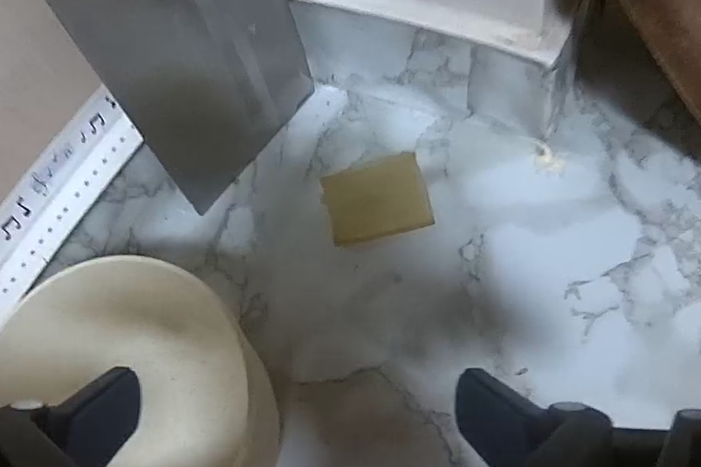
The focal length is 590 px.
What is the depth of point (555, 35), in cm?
21.0
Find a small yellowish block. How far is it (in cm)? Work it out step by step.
Pixel: (375, 199)
Edges: (366, 164), (385, 236)
Size in the image = sqrt((385 - 366)^2 + (236 - 164)^2) = 74 px
True size: about 3.3 cm
Distance from the camera = focal length * true size / size in the image = 590 * 3.3 / 74 = 26.3 cm
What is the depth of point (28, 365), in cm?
20.7
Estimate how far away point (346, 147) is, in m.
0.276
